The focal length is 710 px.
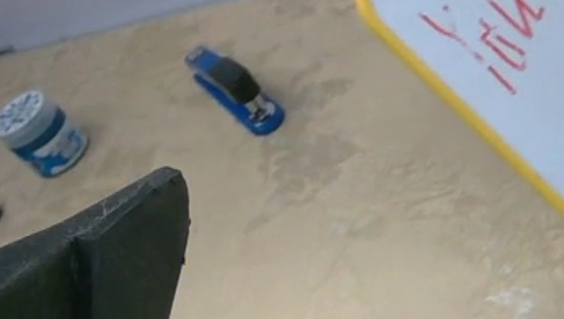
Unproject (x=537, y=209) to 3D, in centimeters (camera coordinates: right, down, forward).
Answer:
(18.0, 3.6, 48.2)

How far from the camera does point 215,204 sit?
64.6 cm

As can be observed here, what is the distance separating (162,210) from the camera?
0.139 meters

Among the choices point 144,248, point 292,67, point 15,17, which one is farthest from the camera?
point 15,17

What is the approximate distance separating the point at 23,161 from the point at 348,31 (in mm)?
390

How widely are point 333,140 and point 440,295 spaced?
7.56 inches

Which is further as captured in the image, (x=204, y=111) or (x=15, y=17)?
(x=15, y=17)

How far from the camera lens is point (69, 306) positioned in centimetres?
10.5

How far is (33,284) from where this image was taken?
0.096 metres

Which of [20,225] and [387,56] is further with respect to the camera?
[20,225]

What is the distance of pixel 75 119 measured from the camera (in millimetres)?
844

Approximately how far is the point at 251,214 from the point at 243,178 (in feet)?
0.147

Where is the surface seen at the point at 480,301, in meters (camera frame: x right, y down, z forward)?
(0.132, 0.095, 0.463)

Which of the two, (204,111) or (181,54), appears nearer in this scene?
(204,111)

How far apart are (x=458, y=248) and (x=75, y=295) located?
16.57 inches

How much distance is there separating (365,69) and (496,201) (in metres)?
0.212

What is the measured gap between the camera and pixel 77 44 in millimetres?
966

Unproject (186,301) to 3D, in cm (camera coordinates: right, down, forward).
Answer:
(-7.2, 11.2, 59.0)

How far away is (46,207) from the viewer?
76.7cm

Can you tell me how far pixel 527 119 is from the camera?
332 mm

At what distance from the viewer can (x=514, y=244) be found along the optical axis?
474 mm

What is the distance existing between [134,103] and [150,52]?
84 millimetres

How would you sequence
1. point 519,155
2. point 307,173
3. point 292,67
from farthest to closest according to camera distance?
point 292,67, point 307,173, point 519,155
